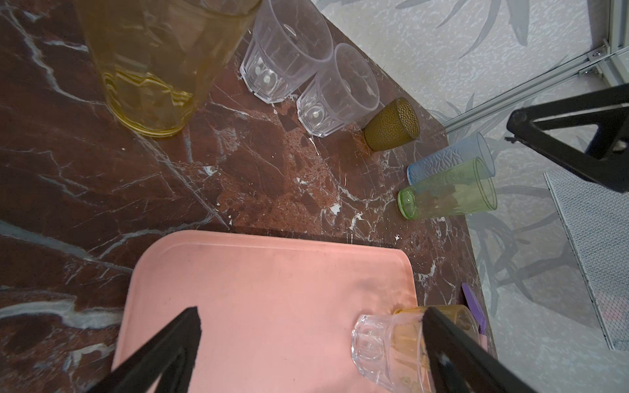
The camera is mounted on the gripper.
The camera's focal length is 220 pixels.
[request] Does the tall green translucent tumbler at 457,191 fall inside the right half of the frame?
[reply] yes
[request] If this photo were printed as a transparency, would the tall green translucent tumbler at 457,191 appear on the right or left when viewed face-up?
[reply] right
